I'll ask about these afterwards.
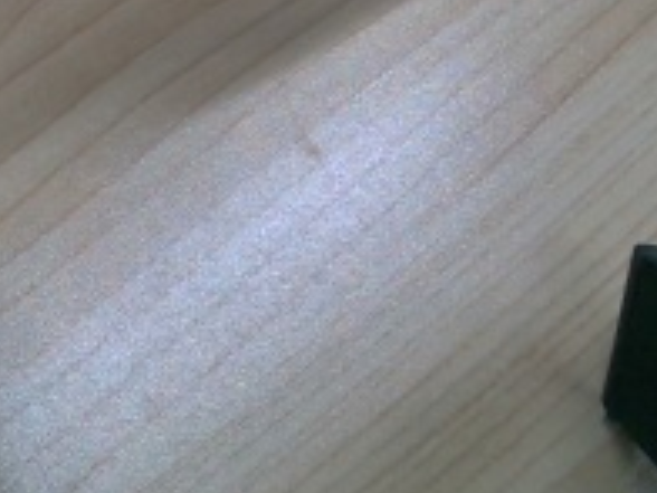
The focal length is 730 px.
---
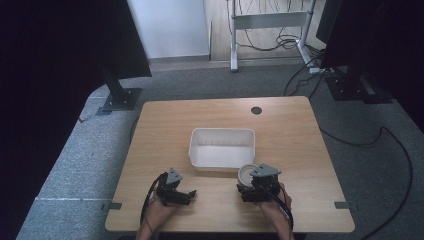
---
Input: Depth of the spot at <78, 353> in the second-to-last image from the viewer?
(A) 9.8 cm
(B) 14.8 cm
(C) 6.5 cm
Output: (A)
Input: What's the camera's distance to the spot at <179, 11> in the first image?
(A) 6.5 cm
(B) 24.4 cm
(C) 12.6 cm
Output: (C)
